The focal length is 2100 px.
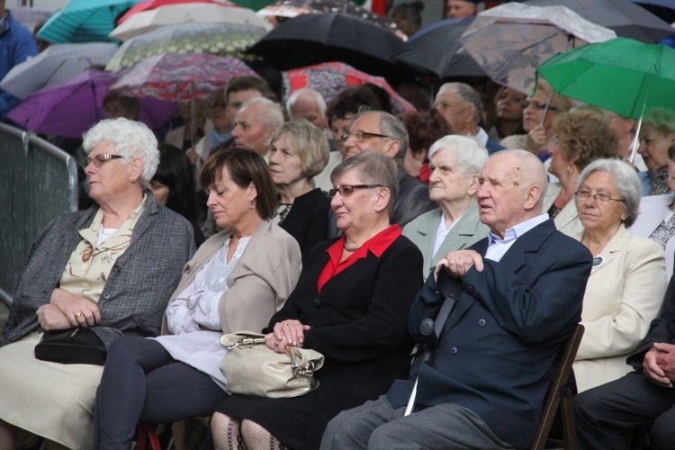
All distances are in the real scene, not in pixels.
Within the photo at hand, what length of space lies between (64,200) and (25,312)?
2049mm

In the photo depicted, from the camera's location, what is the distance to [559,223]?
1282 cm

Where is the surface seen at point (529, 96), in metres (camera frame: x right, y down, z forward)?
(1.51, -1.01, 16.52)

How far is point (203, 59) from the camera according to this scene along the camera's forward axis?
1917cm

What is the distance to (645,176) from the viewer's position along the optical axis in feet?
46.0

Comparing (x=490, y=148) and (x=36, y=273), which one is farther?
(x=490, y=148)

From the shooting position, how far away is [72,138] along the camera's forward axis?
20375 mm

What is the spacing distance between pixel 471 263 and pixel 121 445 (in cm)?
211

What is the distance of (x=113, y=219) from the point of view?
498 inches

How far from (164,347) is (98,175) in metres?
1.55

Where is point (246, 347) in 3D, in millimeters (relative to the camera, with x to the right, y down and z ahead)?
(-463, 623, 10656)

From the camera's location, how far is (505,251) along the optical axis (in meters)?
10.3

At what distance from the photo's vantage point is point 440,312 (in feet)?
32.4

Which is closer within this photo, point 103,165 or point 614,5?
point 103,165

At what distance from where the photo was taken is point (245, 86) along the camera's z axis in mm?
18562

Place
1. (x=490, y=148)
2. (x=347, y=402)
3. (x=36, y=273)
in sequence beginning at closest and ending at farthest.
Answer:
(x=347, y=402)
(x=36, y=273)
(x=490, y=148)

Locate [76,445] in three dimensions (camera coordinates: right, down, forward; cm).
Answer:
(-140, 118, 1122)

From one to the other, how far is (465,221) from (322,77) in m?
7.17

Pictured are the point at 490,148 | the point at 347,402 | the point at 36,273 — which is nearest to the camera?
the point at 347,402

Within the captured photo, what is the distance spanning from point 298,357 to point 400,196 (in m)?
3.06

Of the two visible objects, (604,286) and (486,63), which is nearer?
(604,286)

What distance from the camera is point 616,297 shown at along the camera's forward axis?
11227 millimetres

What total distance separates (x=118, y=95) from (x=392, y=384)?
950 centimetres
